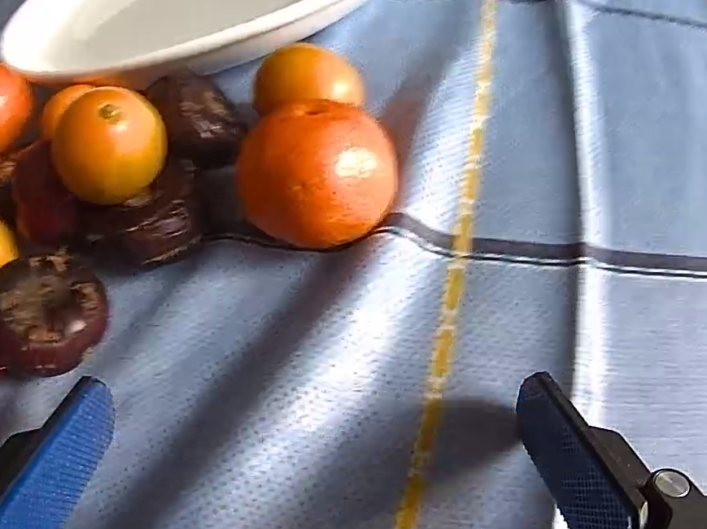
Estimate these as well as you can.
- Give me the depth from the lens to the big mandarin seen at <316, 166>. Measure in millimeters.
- Around 132mm.
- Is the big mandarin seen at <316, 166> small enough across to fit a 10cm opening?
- Yes
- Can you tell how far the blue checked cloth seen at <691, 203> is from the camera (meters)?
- That's 0.137m.
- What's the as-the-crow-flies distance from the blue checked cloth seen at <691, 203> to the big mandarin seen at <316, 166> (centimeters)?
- Estimated: 12.9cm.
